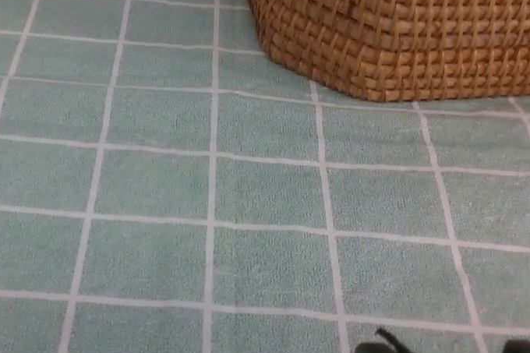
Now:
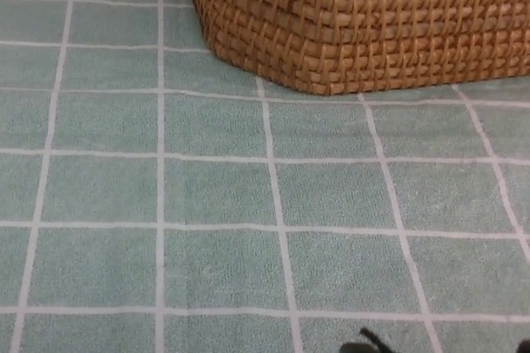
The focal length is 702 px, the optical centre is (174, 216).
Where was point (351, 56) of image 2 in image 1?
[408, 64]
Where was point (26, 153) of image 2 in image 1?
[81, 146]
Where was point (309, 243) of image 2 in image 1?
[359, 248]
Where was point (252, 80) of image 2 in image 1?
[306, 84]
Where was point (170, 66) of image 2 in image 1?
[224, 67]
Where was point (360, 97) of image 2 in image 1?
[415, 105]
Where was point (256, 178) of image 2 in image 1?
[307, 181]
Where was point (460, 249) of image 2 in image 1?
[512, 263]
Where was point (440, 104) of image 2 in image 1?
[496, 116]
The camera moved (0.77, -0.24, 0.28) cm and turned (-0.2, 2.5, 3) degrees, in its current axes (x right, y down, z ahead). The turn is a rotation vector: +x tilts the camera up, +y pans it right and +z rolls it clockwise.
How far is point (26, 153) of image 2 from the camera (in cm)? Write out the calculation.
Same point in image 1: (81, 146)
Lens distortion: small
With the camera's turn undone = (81, 146) rotated by (0.2, -2.5, -3) degrees = (46, 149)
Parallax in x = 46 - 26 = 20 px
Pixels from centre = 46 - 174 = -128 px
Depth = (focal length * move right - pixels from centre * move ahead) / parallax = (702 * 0.77 - (-128) * 0.28) / 20 = (540.54 - (-35.84)) / 20 = 576.38 / 20 = 28.8 cm
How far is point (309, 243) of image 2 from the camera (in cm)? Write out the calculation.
Same point in image 1: (359, 248)
Lens distortion: small
With the camera's turn undone = (359, 248) rotated by (0.2, -2.5, -3) degrees = (328, 236)
Parallax in x = 328 - 309 = 19 px
Pixels from centre = 328 - 174 = 154 px
Depth = (focal length * move right - pixels from centre * move ahead) / parallax = (702 * 0.77 - 154 * 0.28) / 19 = (540.54 - 43.12) / 19 = 497.42 / 19 = 26.2 cm
